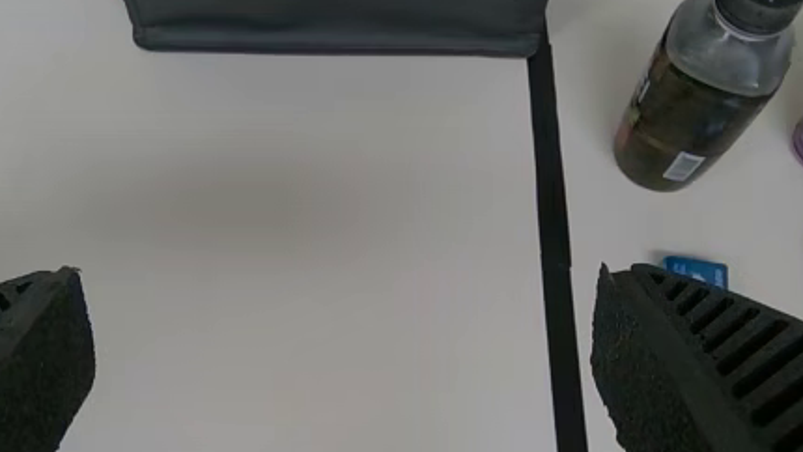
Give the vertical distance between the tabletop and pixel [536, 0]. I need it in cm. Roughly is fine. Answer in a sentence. Relative to the tabletop, the height of pixel [536, 0] is 5 cm.
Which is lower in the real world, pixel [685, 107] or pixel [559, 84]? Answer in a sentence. The one that's lower is pixel [559, 84].
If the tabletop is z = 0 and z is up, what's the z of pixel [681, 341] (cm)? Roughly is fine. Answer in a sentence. Pixel [681, 341] is 35 cm above the tabletop.
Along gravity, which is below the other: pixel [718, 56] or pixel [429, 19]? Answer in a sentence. Of pixel [718, 56] and pixel [429, 19], pixel [429, 19] is lower.
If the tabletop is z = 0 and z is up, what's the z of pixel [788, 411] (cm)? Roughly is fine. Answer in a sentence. Pixel [788, 411] is 36 cm above the tabletop.
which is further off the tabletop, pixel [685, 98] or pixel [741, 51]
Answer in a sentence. The one that's higher is pixel [741, 51].
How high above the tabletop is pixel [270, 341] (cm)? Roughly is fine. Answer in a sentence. Relative to the tabletop, the height of pixel [270, 341] is 0 cm.
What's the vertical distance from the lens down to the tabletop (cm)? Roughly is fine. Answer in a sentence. The camera is 43 cm above the tabletop.
